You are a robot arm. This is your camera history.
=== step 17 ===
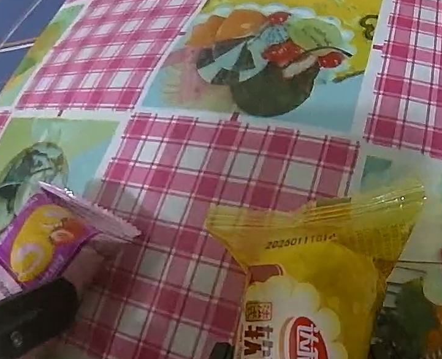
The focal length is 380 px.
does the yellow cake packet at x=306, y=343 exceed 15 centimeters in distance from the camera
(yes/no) no
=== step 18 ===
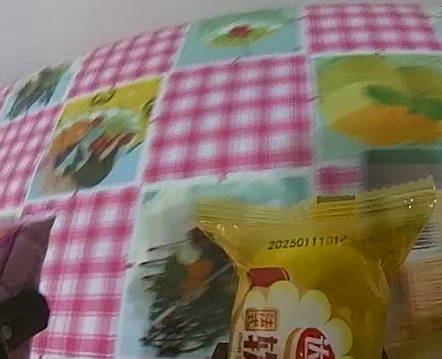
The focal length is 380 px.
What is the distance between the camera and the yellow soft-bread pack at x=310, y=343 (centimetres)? approximately 7.6 centimeters
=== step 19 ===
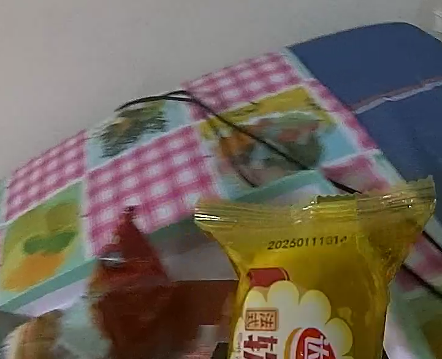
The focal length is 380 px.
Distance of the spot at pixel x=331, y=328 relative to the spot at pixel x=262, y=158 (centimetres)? approximately 25.0 centimeters
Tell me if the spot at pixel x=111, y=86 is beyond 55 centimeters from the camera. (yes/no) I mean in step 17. no
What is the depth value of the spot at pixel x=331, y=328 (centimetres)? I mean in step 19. approximately 7.6 centimeters
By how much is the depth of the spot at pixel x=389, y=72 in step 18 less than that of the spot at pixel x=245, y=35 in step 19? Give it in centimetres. 17.7 centimeters
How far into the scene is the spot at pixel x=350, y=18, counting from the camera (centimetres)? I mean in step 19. approximately 46.3 centimeters
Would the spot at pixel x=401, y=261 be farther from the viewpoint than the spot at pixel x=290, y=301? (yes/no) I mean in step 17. yes
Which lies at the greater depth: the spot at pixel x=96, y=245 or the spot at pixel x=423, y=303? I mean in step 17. the spot at pixel x=96, y=245
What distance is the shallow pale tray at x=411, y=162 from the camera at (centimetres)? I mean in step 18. approximately 20.2 centimeters
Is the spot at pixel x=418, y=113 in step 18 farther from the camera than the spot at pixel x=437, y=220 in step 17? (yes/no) yes
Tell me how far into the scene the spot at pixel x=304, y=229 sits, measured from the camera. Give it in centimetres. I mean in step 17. approximately 10.1 centimeters
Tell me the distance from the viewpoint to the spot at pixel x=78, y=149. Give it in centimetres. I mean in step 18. approximately 32.0 centimeters
